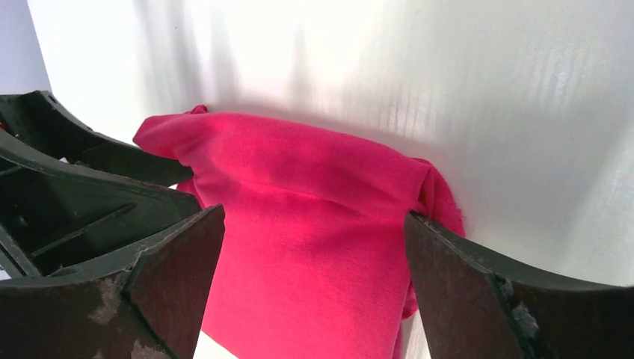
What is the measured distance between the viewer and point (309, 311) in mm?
193

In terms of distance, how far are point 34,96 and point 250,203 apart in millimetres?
175

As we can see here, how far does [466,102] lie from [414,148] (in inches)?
1.16

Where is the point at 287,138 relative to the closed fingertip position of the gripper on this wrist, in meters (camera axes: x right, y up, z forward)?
(-0.014, 0.039, 0.025)

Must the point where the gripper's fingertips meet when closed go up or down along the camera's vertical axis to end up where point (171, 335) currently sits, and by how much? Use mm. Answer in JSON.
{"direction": "down", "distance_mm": 30}

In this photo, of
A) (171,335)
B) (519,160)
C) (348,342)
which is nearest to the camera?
(171,335)

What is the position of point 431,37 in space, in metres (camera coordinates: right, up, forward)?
(0.046, 0.058, 0.131)

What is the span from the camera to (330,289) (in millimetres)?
179

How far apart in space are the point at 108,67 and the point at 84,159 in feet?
0.547

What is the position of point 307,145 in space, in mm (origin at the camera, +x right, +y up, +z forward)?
(-6, 18, 167)

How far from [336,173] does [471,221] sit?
0.212ft

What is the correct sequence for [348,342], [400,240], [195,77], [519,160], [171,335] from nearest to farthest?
1. [171,335]
2. [519,160]
3. [400,240]
4. [348,342]
5. [195,77]

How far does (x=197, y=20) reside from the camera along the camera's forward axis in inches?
9.05

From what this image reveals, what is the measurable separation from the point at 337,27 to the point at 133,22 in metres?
0.235

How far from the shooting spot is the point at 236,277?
0.226 metres

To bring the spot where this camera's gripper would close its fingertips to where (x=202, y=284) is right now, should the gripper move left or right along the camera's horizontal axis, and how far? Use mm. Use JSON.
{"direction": "left", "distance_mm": 41}

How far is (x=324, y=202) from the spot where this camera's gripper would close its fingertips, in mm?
26

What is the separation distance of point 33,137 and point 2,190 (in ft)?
0.280

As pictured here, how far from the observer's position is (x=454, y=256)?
0.310ft

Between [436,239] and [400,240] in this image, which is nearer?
[436,239]

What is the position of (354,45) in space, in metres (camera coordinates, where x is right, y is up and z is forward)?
(0.017, 0.065, 0.155)

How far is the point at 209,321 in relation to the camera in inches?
10.21

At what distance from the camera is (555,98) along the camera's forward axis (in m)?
0.110

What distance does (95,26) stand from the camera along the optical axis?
1.162ft

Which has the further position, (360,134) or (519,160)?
(360,134)

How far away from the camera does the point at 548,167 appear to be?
11.7cm
